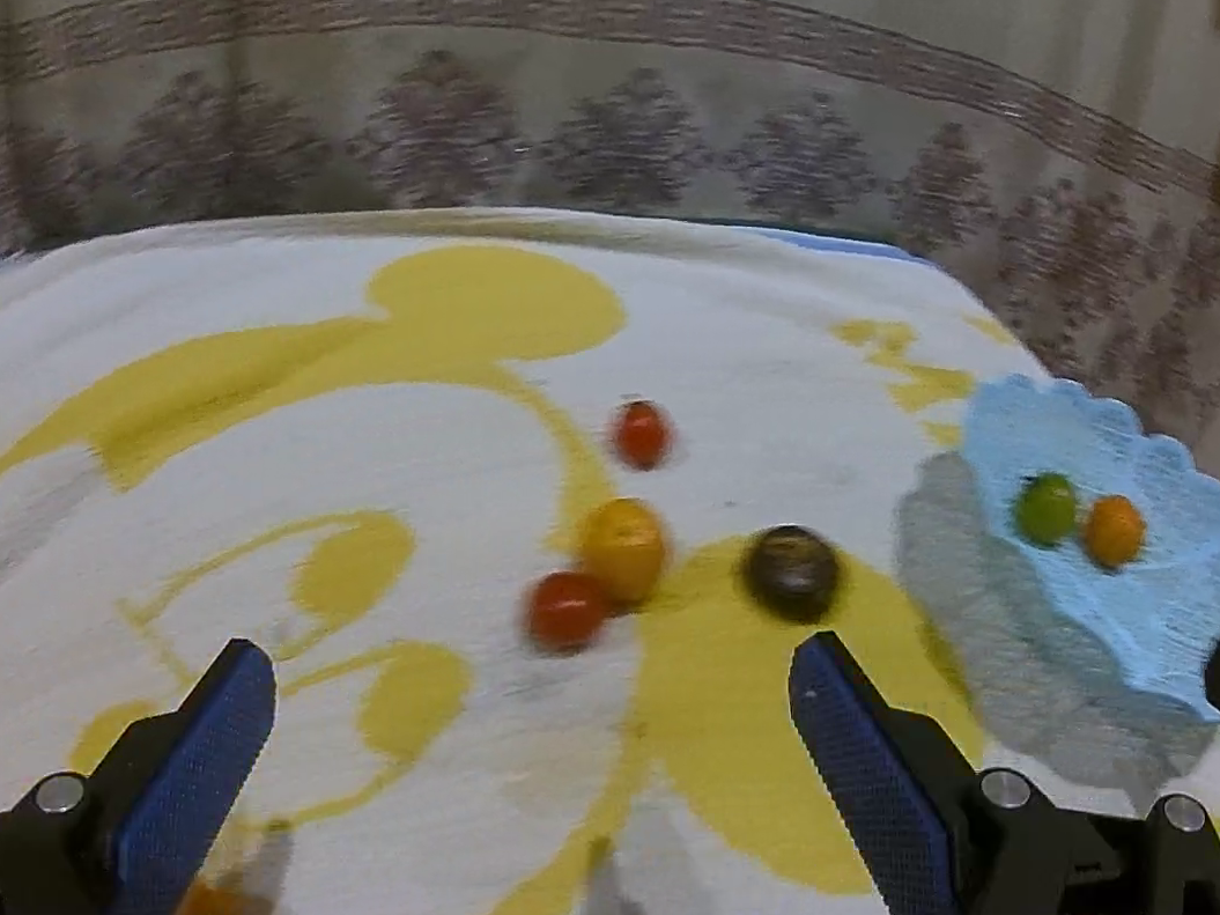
### Would a finger opening of 5.4 cm be too small for the red tomato near (566, 611)?
[A] No
[B] Yes
A

### Looking at this image, is the orange-yellow fruit near (623, 547) too wide for a gripper whose fingers open to 2 cm?
[A] Yes
[B] No
A

### Which way, left or right, should the dark fruit near (791, 573) be dragged across the image to reach the red tomato near (566, 611)?
[A] left
[B] right
A

### Tell me the move, in the camera's own directions (left/right, up/down, forward/back), that brings the orange-yellow fruit near (623, 547) to where the red tomato near (566, 611) is.
[A] right: 2.0 cm, up: 2.1 cm and back: 0.7 cm
[B] right: 2.0 cm, down: 2.1 cm and back: 0.7 cm
[C] left: 2.0 cm, up: 2.1 cm and back: 0.7 cm
[D] left: 2.0 cm, down: 2.1 cm and back: 0.7 cm
D

